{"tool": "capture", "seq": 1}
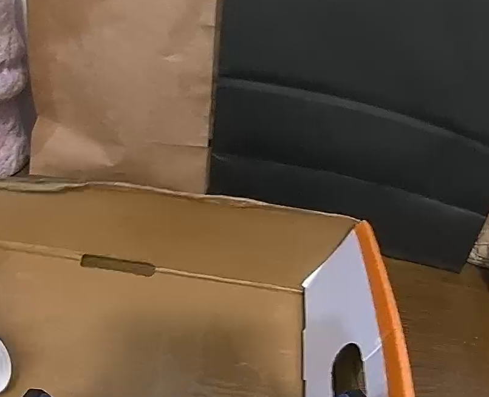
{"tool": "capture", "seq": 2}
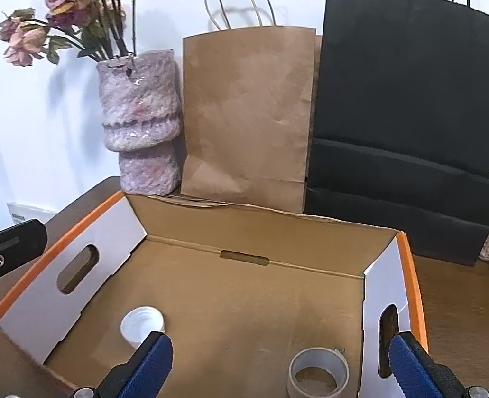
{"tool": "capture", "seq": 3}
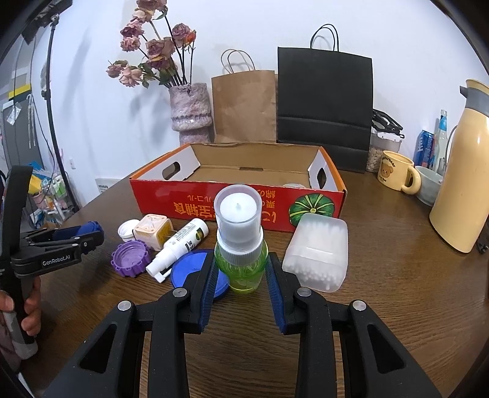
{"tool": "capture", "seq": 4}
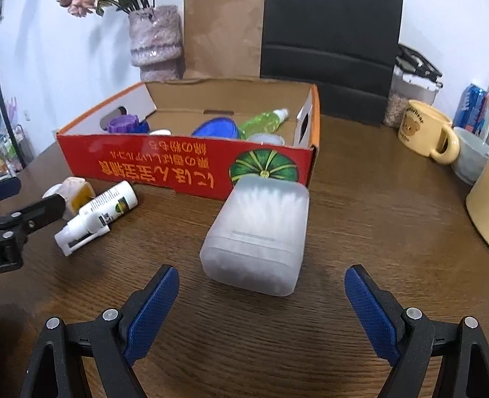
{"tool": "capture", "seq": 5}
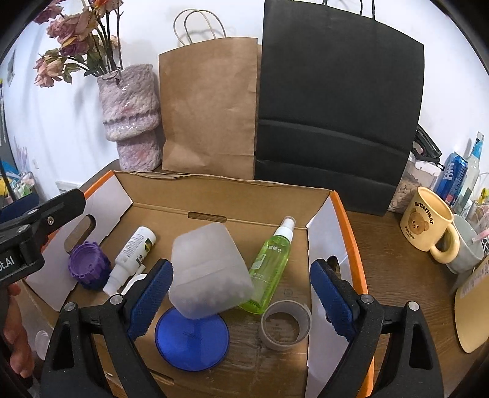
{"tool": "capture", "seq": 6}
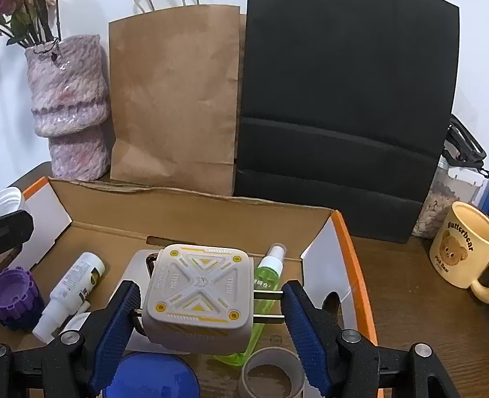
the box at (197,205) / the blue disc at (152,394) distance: 17.2 cm
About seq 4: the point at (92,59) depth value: 57.5 cm
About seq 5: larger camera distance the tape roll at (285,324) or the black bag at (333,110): the black bag
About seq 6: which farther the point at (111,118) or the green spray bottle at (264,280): the point at (111,118)
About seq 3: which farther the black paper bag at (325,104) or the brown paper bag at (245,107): the brown paper bag
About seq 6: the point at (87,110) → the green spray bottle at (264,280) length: 33.2 cm
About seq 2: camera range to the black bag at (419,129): 27.6 cm
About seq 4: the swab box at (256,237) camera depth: 14.5 cm
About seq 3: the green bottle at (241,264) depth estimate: 9.4 cm
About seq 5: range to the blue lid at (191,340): 12.3 cm
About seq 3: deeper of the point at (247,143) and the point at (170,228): the point at (247,143)
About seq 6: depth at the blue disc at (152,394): 12.9 cm
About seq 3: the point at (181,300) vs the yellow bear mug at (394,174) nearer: the point at (181,300)
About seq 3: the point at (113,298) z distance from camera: 16.1 cm
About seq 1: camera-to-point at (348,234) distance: 23.5 cm
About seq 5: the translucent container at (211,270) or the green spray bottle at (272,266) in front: the translucent container
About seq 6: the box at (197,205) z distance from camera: 25.4 cm
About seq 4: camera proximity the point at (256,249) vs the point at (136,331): the point at (136,331)
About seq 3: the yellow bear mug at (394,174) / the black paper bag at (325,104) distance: 24.2 cm
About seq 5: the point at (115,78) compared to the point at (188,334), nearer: the point at (188,334)
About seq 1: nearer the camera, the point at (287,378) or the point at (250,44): the point at (287,378)
